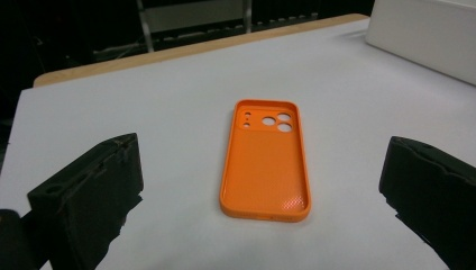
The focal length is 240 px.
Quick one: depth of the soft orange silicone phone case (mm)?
211 millimeters.
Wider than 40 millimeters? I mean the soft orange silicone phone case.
Yes.
